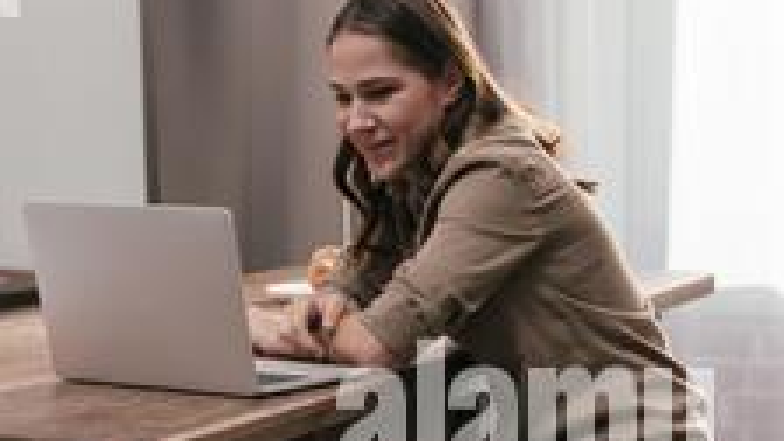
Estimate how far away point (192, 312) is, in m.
2.049
